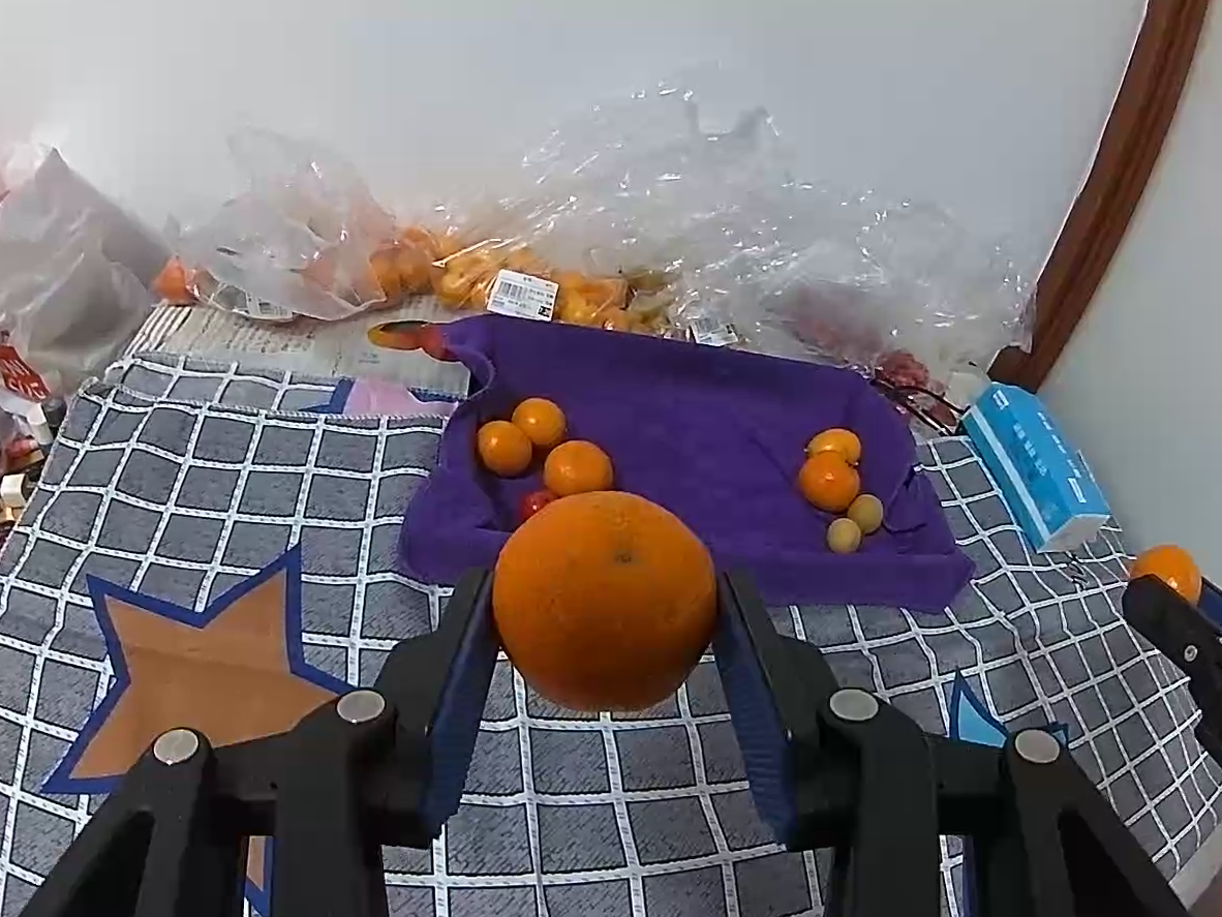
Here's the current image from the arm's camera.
Hey, how wide's the large orange @ column 606, row 593, in metres?
0.04 m
closest to cam between the large orange @ column 606, row 593 and the purple towel?
The large orange
What's the depth to the grey checked cloth, in metres?
0.22 m
